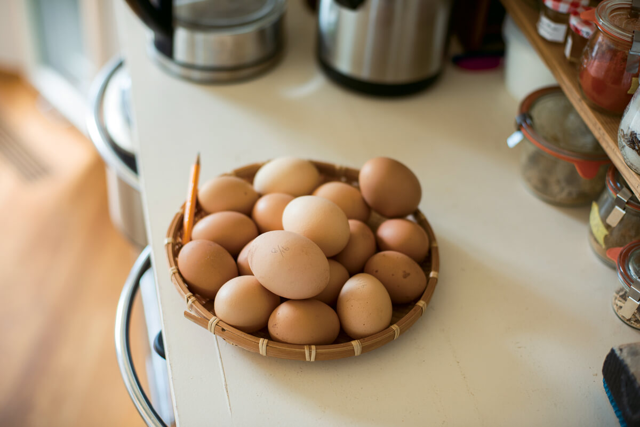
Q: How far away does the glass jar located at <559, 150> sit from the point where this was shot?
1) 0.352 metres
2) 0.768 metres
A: 2)
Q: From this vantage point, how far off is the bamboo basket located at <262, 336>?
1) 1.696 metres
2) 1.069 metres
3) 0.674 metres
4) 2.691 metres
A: 3)
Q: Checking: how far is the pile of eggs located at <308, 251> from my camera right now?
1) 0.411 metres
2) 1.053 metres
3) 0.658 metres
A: 3)
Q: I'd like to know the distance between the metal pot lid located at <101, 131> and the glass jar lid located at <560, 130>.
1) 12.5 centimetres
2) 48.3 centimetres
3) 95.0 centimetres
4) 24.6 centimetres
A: 2)
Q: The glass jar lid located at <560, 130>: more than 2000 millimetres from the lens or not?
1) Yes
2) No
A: 2)
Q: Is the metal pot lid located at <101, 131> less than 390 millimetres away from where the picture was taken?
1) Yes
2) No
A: 2)
